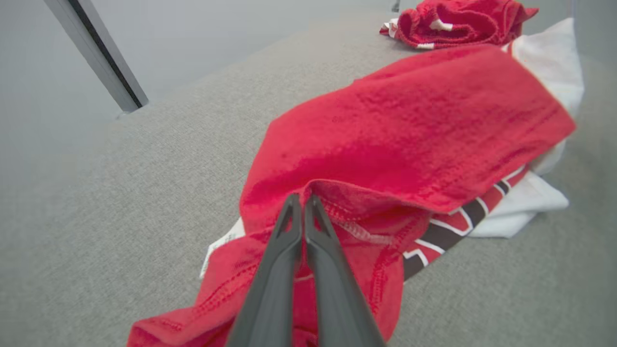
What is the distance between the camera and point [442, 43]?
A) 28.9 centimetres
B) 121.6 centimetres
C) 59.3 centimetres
A
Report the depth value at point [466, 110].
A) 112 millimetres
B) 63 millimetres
A
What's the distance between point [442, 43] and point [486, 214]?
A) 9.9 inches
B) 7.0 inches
A
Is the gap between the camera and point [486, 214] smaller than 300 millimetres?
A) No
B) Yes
B
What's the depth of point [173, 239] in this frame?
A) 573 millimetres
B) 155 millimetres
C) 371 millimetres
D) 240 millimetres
B
